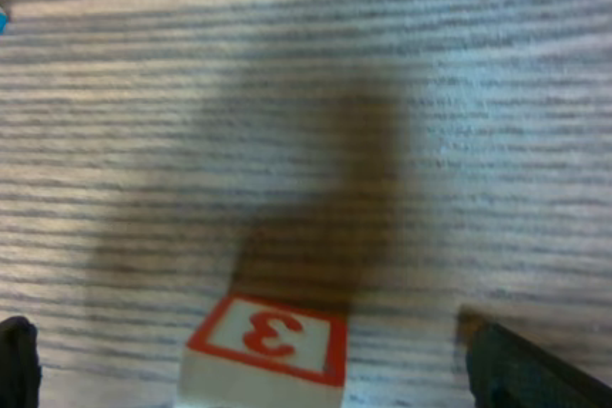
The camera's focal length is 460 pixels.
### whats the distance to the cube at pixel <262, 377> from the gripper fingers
roughly 1.4 centimeters

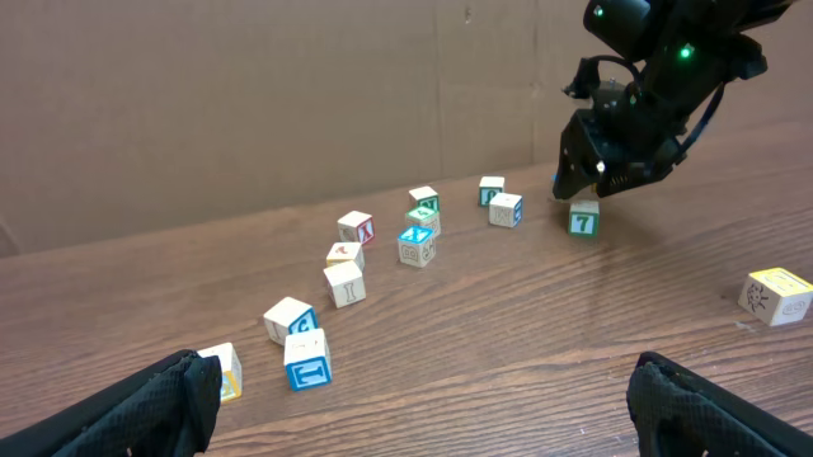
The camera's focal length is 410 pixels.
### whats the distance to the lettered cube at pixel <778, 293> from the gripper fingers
roughly 35.0 centimeters

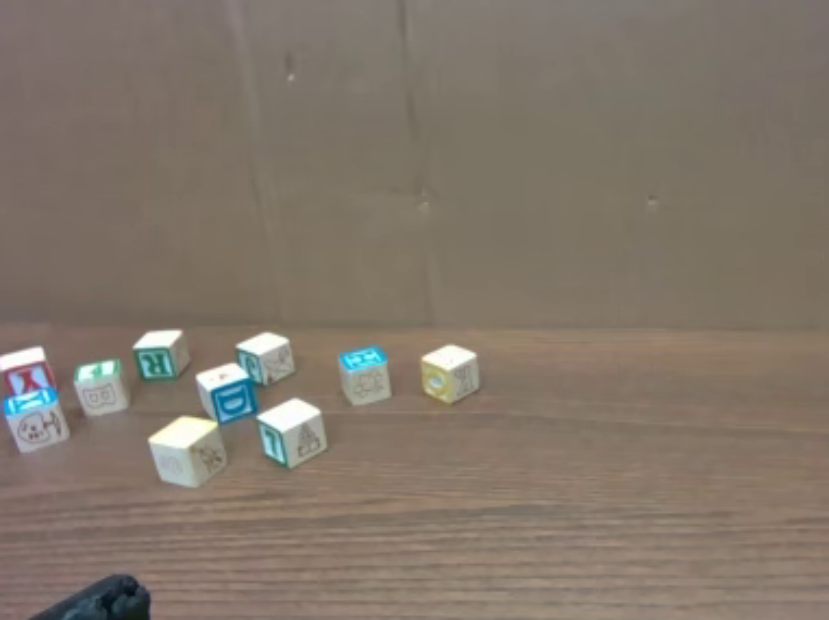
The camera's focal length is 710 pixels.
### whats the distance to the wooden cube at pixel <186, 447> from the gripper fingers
roughly 39.2 centimeters

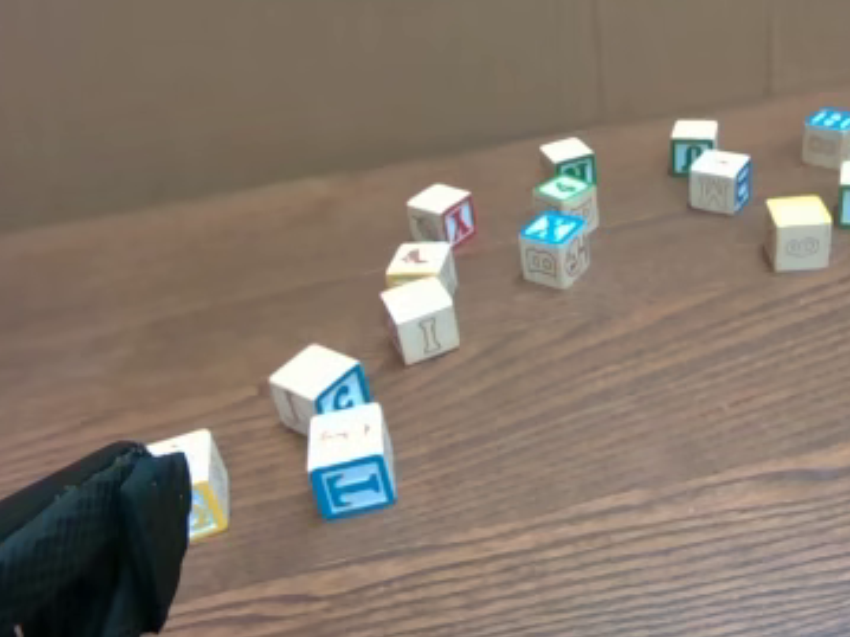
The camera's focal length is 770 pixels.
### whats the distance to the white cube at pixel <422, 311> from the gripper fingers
roughly 29.5 centimeters

